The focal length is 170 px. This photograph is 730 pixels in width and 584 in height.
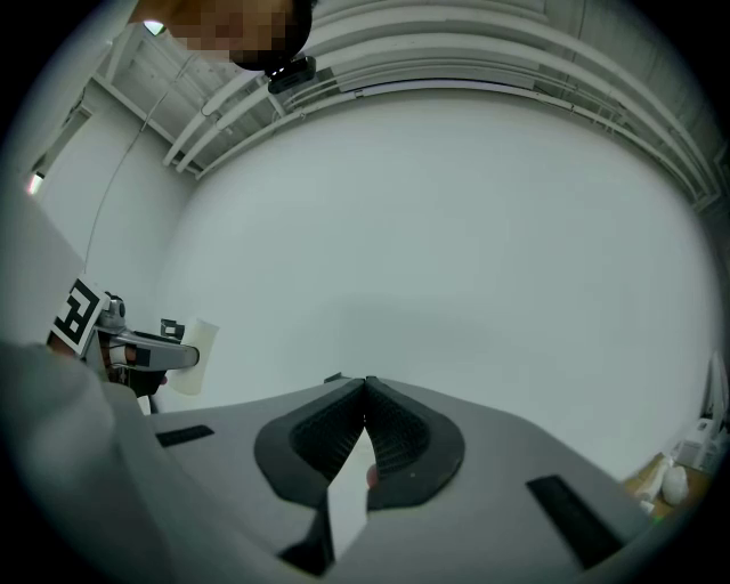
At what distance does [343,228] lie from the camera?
50.7cm

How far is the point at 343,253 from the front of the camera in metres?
0.48

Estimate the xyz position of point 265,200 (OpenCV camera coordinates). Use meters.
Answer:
(-0.475, -0.430, 0.697)

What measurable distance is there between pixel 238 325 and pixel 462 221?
80.6 cm

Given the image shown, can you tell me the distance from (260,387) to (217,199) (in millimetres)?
1314

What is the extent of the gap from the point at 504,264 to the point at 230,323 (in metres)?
0.91

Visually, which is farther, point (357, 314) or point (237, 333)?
point (237, 333)

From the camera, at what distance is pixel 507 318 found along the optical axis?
321 mm

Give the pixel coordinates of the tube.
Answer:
(205, 338)

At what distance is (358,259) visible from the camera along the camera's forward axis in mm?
464

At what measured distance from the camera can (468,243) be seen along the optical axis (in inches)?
15.21

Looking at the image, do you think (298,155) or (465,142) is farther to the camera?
(298,155)

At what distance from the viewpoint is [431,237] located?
0.42 m

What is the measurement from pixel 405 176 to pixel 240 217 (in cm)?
80.9

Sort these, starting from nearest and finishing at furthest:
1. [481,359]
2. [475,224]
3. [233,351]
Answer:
[481,359]
[475,224]
[233,351]

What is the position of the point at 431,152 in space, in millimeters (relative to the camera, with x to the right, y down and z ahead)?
(242, -505, 505)

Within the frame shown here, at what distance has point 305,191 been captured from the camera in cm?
62.1

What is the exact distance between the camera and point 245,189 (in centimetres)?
80.4
